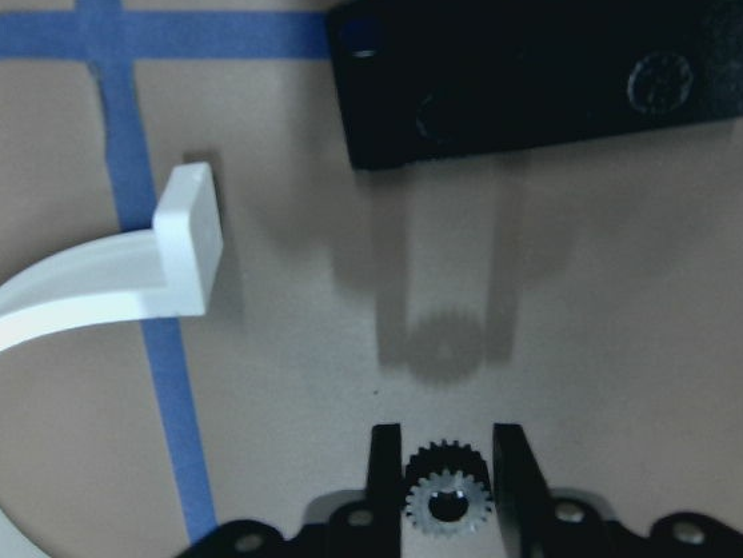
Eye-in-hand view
> Would you need to slide right to line up with the white curved strip seen at (x=156, y=271)?
No
> Depth estimate for the white curved strip seen at (x=156, y=271), please. Report lengths in centimeters. Just the number.
13.5
> How much do I need to move up or down, in my own frame, to center the gripper on the small toothed gear seen at (x=450, y=501) (centimeters)?
down by 0.7
> Tell me the distance from the viewpoint to the small toothed gear seen at (x=450, y=501). Report lengths in centimeters. Just the number.
15.4
